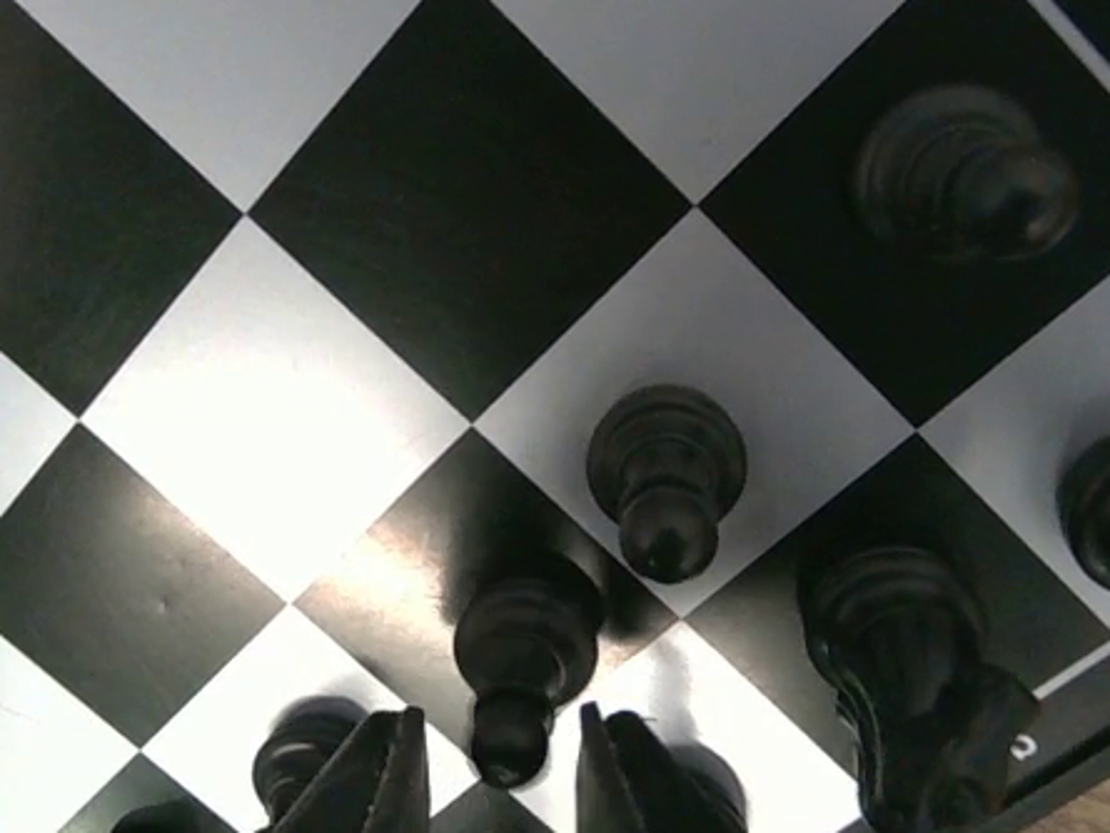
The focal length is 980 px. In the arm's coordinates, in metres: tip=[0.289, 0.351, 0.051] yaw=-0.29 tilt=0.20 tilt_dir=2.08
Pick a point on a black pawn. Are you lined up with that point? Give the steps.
Black pawn: pixel (669, 467)
Where the gripper would land: (500, 766)
Offset right in the picture ≈ 0.015 m
Offset up in the picture ≈ 0.031 m
Picture right, in the arm's axes = (cos(yaw), sin(yaw)) = (cos(-0.29), sin(-0.29)) = (0.958, -0.286)
Picture up, in the arm's axes = (-sin(yaw), cos(yaw)) = (0.286, 0.958)
Move = offset right × picture right + offset up × picture up = 0.015 × (0.958, -0.286) + 0.031 × (0.286, 0.958) = (0.023, 0.025) m
Goal = tip + move = (0.289, 0.351) + (0.023, 0.025) = (0.312, 0.376) m
Distance to move = √(0.023² + 0.025²) = 0.034 m
Lined up (within 0.02 m)? 0.034 ≥ 0.02, so no
